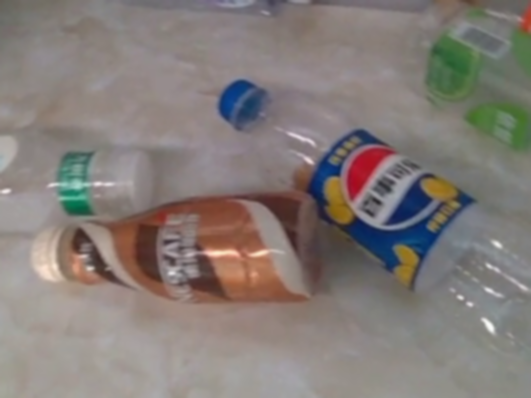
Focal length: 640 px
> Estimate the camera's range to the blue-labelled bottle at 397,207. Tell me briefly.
31.7 centimetres.
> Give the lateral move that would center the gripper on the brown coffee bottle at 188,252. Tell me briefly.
Maybe 3.6 centimetres left.
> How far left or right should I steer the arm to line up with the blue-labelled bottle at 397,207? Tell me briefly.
Looks like 6.9 centimetres right.
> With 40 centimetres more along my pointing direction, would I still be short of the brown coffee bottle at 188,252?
No
